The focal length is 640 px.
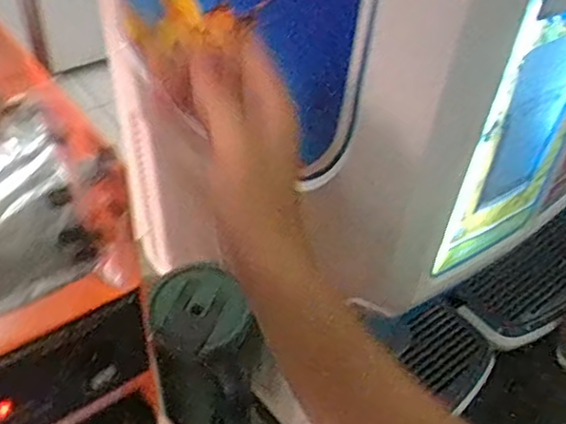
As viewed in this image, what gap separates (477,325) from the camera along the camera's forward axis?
83.3cm

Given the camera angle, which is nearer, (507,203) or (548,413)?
(507,203)

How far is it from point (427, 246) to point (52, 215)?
26.3 centimetres

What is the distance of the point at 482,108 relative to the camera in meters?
0.40

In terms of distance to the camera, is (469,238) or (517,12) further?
(469,238)

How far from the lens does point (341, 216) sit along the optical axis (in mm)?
475

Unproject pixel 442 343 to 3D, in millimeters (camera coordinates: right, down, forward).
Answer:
(207, 171, 828)

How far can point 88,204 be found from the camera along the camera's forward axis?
0.37 metres

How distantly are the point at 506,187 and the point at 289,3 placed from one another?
19.6 centimetres

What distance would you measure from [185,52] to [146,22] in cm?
6.3

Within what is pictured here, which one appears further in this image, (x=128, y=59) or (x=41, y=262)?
(x=128, y=59)

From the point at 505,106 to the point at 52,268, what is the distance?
0.27m

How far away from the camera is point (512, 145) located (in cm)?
41.4

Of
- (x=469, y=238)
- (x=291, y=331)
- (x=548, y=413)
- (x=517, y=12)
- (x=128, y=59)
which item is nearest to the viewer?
(x=517, y=12)

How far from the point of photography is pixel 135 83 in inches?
25.31

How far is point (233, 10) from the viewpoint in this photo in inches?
17.87

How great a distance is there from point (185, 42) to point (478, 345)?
0.55m

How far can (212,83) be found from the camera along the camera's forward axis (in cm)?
35.1

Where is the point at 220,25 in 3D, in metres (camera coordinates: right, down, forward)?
(-0.046, -0.138, 0.479)

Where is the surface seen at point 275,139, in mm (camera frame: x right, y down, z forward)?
(-4, -42, 372)

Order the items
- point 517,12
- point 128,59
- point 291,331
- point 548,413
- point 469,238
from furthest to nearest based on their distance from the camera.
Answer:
point 548,413 > point 128,59 > point 469,238 > point 291,331 > point 517,12

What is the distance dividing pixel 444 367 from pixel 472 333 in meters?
0.06

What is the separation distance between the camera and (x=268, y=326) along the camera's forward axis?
0.41m
